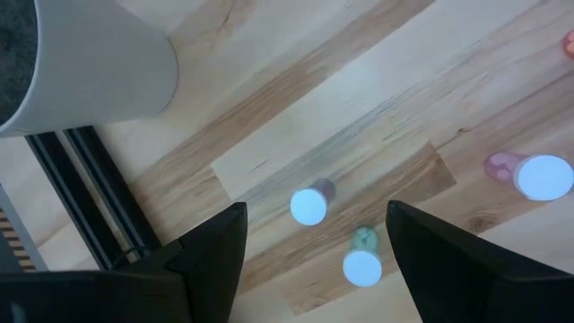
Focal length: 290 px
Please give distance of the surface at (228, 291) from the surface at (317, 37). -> Around 22.6 centimetres.
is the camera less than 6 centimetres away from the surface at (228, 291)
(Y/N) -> N.
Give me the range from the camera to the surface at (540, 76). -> Around 20.9 centimetres.
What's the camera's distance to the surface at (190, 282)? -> Around 6.1 centimetres.
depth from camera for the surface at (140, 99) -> Around 25.7 centimetres.
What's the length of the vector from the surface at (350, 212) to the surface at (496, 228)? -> Around 11.5 centimetres.
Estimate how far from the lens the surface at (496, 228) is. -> Around 22.8 centimetres.
